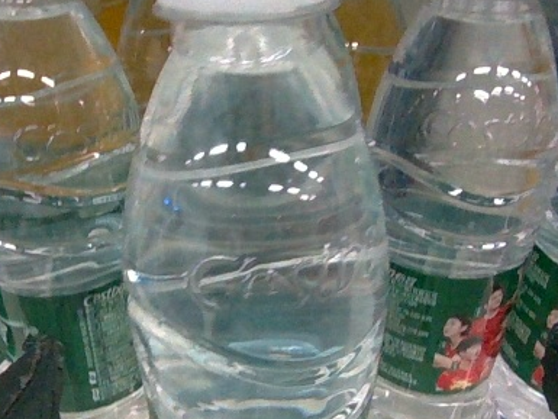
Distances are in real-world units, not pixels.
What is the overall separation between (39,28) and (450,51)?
120mm

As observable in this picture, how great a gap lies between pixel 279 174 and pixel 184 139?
0.062 feet

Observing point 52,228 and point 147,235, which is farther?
point 52,228

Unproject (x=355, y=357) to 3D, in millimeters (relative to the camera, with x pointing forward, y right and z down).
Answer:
(123, 16, 31)

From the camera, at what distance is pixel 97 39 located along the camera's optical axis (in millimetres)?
175

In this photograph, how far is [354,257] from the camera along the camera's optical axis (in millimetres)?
120

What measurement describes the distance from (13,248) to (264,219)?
10.5cm

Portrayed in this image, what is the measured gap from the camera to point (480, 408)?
239 mm

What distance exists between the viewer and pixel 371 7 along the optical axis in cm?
24.5

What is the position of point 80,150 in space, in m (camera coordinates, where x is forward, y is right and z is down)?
(0.169, -0.059, -0.018)

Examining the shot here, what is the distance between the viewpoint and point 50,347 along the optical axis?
0.093 m

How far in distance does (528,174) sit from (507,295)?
46 millimetres

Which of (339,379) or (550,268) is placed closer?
(339,379)

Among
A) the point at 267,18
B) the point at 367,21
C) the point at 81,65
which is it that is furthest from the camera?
the point at 367,21

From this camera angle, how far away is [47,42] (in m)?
0.163

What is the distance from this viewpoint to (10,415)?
0.250 ft

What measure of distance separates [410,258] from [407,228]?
0.036 feet

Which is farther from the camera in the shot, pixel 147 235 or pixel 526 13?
pixel 526 13

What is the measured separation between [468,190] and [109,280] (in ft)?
0.388

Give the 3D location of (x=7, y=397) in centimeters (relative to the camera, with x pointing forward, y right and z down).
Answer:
(7.9, -3.8, 2.7)

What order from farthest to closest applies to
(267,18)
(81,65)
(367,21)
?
(367,21) → (81,65) → (267,18)

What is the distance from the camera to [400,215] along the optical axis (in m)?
0.192

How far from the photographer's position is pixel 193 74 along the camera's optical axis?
0.350 ft
